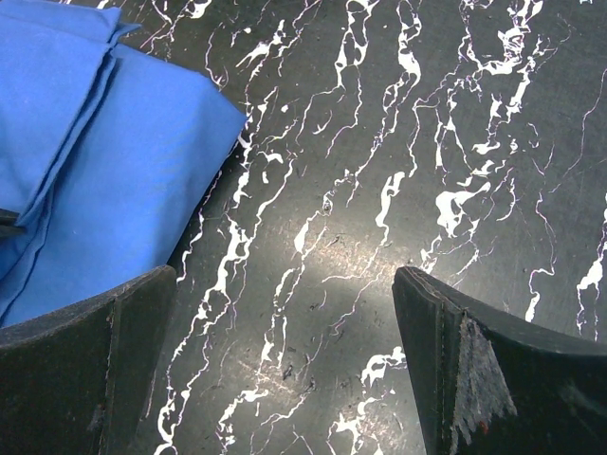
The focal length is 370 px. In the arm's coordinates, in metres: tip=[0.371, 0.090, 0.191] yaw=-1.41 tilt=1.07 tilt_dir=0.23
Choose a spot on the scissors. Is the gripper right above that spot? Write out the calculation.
Scissors: at (9, 217)
Where the gripper would land: (313, 287)
Error right in the image ≈ -0.210 m
Error up in the image ≈ 0.046 m
Image right, in the arm's axes = (cos(yaw), sin(yaw)) = (cos(-1.41), sin(-1.41)) = (0.160, -0.987)
Image up, in the arm's axes = (-sin(yaw), cos(yaw)) = (0.987, 0.160)
Move = error right × image right + error up × image up = -0.210 × (0.160, -0.987) + 0.046 × (0.987, 0.160) = (0.012, 0.215) m
Target = tip + move = (0.371, 0.090) + (0.012, 0.215) = (0.383, 0.305) m
Length of the move = √(0.012² + 0.215²) = 0.215 m
Lined up (within 0.02 m)? 0.215 ≥ 0.02, so no
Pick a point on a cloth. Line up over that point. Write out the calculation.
Cloth: at (117, 136)
Where the gripper would land: (313, 287)
Error right in the image ≈ -0.142 m
Error up in the image ≈ 0.108 m
Image right, in the arm's axes = (cos(yaw), sin(yaw)) = (cos(-1.41), sin(-1.41)) = (0.160, -0.987)
Image up, in the arm's axes = (-sin(yaw), cos(yaw)) = (0.987, 0.160)
Move = error right × image right + error up × image up = -0.142 × (0.160, -0.987) + 0.108 × (0.987, 0.160) = (0.084, 0.157) m
Target = tip + move = (0.371, 0.090) + (0.084, 0.157) = (0.455, 0.247) m
Length of the move = √(0.084² + 0.157²) = 0.178 m
Lined up before moving (within 0.02 m)? 0.178 ≥ 0.02, so no
